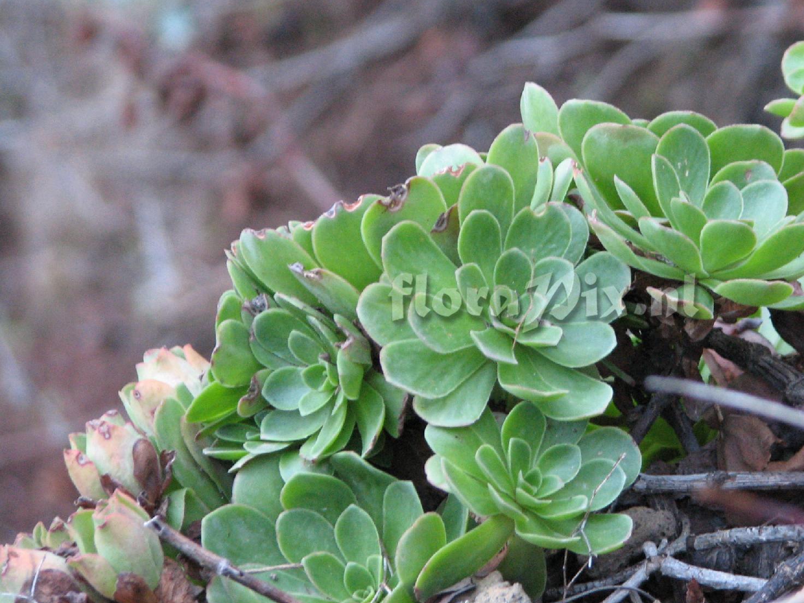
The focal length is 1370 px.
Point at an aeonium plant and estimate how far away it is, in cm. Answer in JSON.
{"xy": [708, 212], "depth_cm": 38.3}
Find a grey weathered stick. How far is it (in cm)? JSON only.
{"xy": [767, 411], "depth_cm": 33.2}
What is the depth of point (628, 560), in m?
0.386
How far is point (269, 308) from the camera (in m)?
0.389
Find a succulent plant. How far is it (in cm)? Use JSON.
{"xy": [347, 546], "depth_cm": 37.3}
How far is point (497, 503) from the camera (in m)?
0.353
